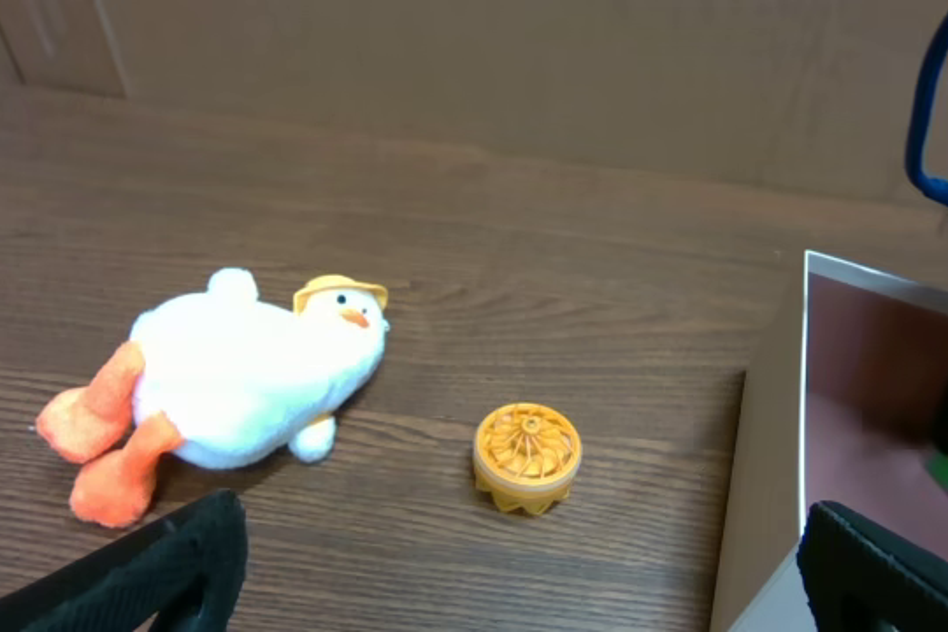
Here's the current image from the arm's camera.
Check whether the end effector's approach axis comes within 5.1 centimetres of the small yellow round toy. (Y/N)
N
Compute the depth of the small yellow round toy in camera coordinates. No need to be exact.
about 28 centimetres
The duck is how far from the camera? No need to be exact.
about 23 centimetres
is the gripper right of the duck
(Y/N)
Y
